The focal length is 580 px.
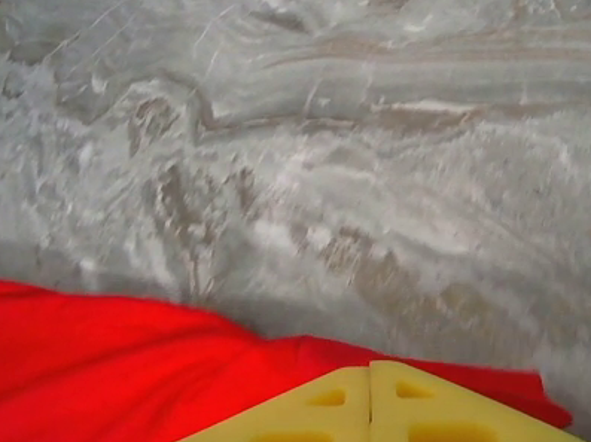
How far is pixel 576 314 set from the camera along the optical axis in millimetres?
233

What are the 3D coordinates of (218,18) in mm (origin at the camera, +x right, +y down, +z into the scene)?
(-60, -157, 448)

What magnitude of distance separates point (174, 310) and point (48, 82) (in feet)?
1.06

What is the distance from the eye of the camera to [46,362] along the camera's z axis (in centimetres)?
37.3

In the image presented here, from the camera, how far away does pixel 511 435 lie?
68 mm

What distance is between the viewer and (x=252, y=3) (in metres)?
0.43

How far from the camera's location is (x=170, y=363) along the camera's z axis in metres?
0.33

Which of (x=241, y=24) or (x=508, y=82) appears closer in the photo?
(x=508, y=82)

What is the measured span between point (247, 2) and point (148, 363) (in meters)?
0.27

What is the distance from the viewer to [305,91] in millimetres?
367

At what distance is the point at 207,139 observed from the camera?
40.4 centimetres

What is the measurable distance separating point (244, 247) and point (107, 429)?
12.0 centimetres

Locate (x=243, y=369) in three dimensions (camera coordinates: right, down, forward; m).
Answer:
(-0.024, 0.072, 0.293)

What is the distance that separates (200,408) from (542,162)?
0.676 ft

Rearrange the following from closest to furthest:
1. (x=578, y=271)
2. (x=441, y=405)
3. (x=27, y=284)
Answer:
(x=441, y=405), (x=578, y=271), (x=27, y=284)

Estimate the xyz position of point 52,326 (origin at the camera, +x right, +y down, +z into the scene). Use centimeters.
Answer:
(-14.7, 6.4, 38.0)

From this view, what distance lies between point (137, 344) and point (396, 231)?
0.538 feet

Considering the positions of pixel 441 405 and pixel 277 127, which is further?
pixel 277 127

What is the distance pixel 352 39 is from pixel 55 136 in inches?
11.41

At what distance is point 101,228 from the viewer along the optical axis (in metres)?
0.43

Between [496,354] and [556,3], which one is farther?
[556,3]

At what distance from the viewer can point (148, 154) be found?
43.6 centimetres

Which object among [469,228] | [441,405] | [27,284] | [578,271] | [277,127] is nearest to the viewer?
[441,405]
